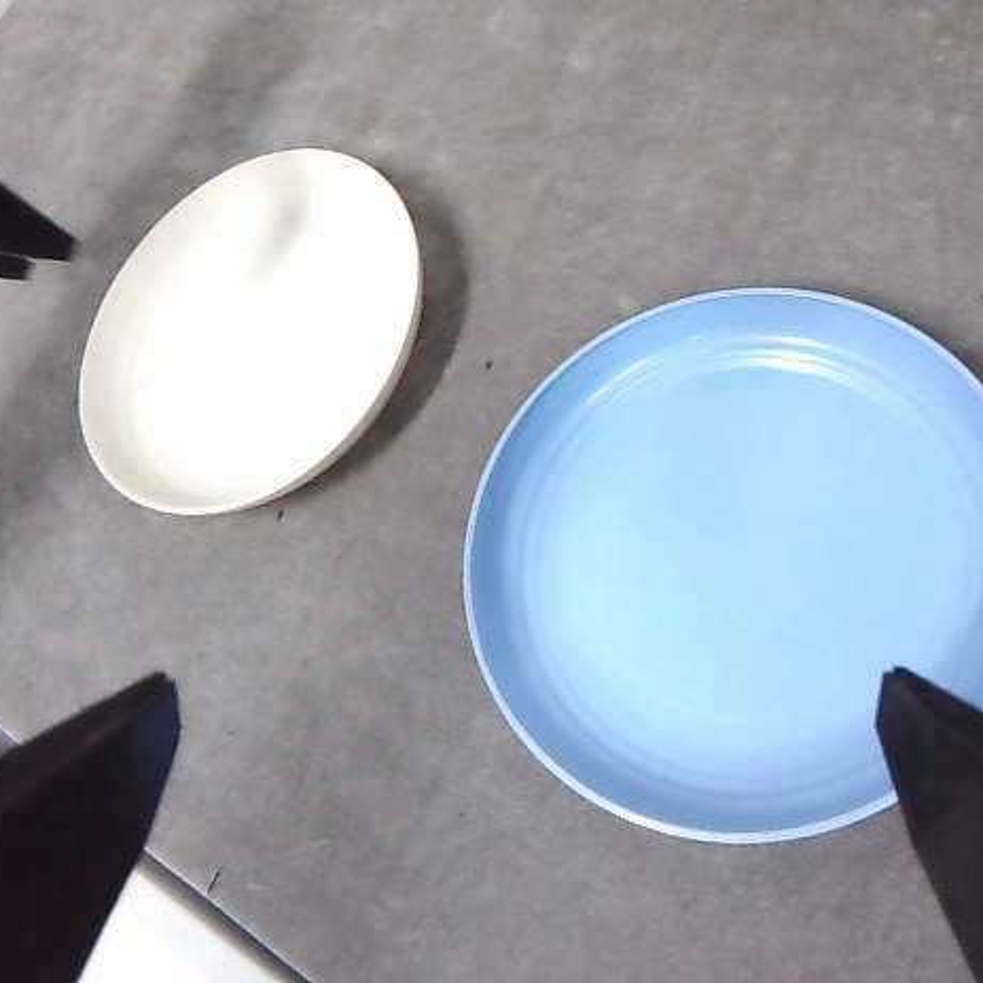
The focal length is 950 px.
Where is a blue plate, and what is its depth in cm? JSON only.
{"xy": [753, 560], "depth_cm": 34.9}
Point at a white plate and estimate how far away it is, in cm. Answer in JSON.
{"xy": [246, 329], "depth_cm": 50.1}
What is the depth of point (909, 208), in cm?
38.1
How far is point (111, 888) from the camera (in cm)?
10.7
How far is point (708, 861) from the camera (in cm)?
32.4
